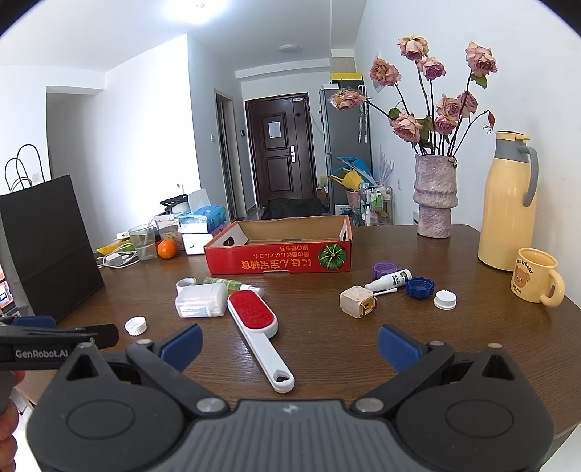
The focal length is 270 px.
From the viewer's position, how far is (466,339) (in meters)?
0.32

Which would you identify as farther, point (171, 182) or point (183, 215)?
point (171, 182)

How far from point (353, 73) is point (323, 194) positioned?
210.3 cm

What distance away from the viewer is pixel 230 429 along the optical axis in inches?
1.84

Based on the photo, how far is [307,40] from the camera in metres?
2.82

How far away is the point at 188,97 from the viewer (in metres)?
2.46

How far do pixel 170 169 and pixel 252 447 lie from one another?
3282mm

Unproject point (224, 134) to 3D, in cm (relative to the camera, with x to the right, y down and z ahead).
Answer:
(-104.3, -199.1, 379.5)

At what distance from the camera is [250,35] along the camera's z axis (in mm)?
2530

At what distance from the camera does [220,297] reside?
1.475 ft

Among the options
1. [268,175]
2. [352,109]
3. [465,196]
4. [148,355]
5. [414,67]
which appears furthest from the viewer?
[268,175]

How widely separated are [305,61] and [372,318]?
4838 mm

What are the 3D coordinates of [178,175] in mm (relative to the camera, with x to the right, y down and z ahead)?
(-1309, -997, 2819)

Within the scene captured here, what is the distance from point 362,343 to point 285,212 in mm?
1775

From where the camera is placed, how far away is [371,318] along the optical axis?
0.41 meters

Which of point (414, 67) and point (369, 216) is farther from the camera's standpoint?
point (369, 216)

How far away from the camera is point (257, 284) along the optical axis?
552 millimetres

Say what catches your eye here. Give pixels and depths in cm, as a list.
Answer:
- lint brush [254, 318]: 38.8 cm
